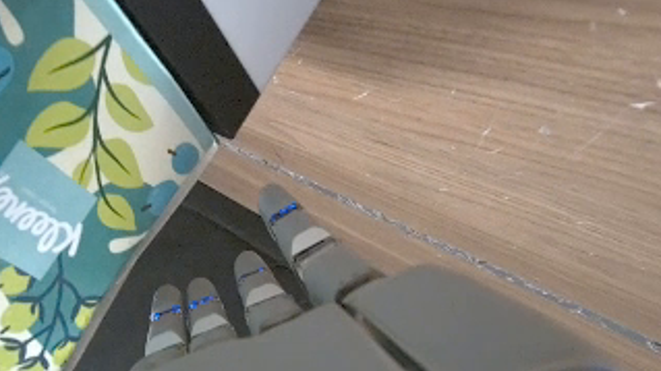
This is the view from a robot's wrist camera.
Estimate the distance from the camera to pixel (378, 224).
a) 79.5 cm
b) 44.7 cm
Answer:
b
hey which is further back, pixel (168, 25) or pixel (626, 102)
a) pixel (168, 25)
b) pixel (626, 102)
Answer:
b
Is pixel (548, 160) nearer to the point the photo was taken from than pixel (23, 255)?
a) No
b) Yes
Answer:
a
Depth to pixel (164, 48), please.
a) 15.0 cm
b) 24.6 cm
Answer:
a
